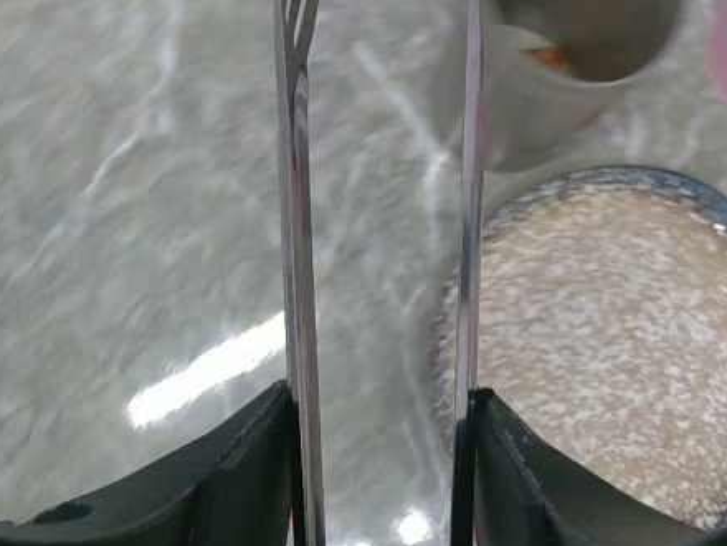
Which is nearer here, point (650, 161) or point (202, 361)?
point (202, 361)

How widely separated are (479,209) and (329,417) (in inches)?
6.86

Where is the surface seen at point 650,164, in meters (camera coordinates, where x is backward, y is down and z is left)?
(-0.461, -0.079, -0.208)

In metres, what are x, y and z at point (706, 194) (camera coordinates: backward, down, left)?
(-0.439, -0.055, -0.240)

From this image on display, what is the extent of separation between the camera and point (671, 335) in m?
0.438

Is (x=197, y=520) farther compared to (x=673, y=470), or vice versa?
(x=673, y=470)

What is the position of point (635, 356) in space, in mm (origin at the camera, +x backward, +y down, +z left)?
(-436, 58, -190)

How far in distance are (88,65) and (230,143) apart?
10.6cm

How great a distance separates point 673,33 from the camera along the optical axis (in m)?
0.309

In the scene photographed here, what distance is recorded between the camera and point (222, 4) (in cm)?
45.9

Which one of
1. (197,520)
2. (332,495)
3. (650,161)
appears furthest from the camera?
(650,161)

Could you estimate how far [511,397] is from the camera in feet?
1.408

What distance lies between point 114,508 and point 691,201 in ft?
1.492

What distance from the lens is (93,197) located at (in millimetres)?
441

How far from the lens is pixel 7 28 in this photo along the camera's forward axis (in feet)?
1.480

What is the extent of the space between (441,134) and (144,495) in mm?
401

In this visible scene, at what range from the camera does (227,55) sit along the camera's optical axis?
1.495 feet

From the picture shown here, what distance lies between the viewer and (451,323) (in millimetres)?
424

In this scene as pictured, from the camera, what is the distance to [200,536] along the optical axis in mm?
79

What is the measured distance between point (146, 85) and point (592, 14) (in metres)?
0.291

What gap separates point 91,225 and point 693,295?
414mm

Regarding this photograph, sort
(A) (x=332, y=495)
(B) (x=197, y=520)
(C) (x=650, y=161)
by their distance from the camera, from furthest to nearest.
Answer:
(C) (x=650, y=161), (A) (x=332, y=495), (B) (x=197, y=520)
